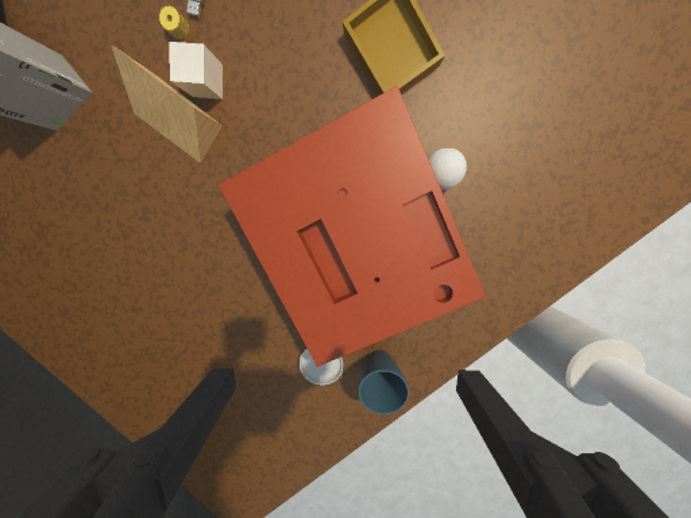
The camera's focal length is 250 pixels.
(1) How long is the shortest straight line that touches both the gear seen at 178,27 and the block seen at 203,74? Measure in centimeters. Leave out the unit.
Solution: 2.5
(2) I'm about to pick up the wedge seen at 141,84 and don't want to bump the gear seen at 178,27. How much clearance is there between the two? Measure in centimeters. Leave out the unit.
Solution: 4.6
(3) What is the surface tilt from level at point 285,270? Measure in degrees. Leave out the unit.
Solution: 0
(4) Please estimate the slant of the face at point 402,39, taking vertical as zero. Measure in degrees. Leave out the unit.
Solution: 90
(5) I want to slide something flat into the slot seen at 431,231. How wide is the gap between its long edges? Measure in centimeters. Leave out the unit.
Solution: 3.0
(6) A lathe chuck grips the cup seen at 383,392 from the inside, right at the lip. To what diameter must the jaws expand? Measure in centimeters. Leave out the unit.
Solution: 5.3
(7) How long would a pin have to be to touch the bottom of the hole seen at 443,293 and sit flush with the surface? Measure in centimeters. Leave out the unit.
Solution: 1.0
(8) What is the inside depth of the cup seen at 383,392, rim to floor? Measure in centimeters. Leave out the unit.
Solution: 5.7
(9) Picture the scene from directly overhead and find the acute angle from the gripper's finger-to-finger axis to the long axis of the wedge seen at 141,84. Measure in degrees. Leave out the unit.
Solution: 37
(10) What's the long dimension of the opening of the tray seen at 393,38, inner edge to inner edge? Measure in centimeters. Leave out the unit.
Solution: 7.6
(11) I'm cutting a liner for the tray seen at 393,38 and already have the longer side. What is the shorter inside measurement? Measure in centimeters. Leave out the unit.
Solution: 6.0
